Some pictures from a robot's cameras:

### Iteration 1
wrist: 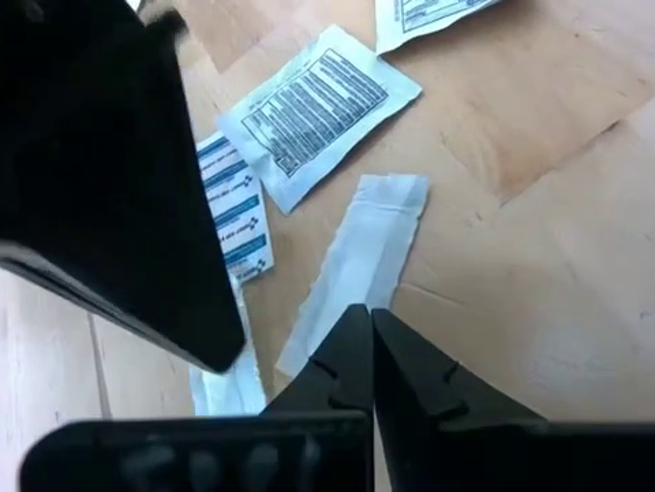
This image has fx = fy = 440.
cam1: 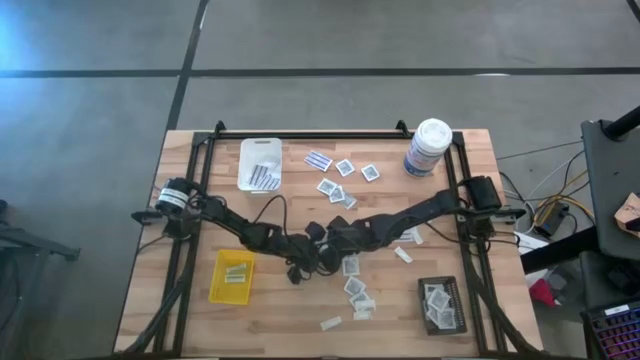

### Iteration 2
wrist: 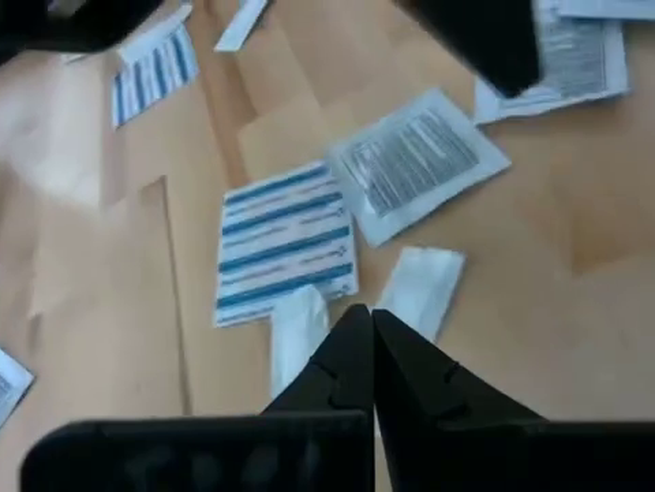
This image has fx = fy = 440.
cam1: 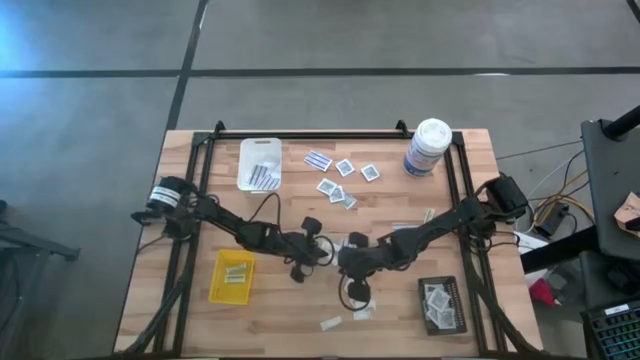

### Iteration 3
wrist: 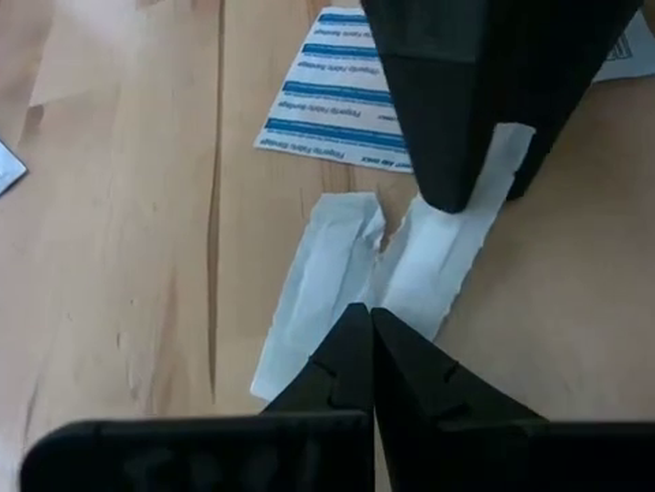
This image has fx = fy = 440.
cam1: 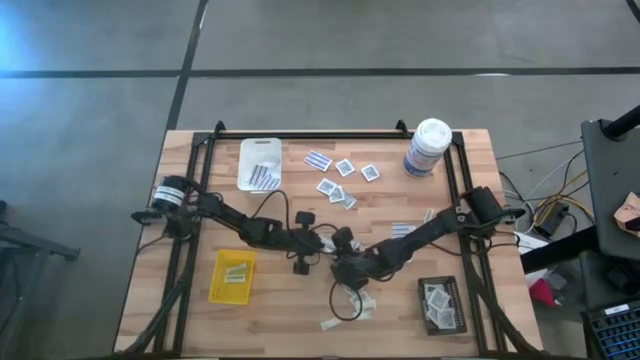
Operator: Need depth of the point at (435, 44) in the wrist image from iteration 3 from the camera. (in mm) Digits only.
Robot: 73
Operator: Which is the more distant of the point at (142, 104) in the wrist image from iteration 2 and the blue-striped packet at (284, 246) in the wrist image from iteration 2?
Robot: point at (142, 104) in the wrist image from iteration 2
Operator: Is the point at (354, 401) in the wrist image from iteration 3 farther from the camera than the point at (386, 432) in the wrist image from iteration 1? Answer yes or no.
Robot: No.
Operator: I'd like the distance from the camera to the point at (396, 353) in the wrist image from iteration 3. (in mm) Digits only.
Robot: 80
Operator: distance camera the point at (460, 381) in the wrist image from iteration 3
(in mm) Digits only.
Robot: 68
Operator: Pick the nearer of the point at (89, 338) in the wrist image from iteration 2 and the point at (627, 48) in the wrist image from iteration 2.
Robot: point at (627, 48) in the wrist image from iteration 2
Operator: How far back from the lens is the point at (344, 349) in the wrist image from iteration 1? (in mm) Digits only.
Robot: 81
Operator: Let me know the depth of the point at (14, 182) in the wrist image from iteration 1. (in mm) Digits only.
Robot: 63
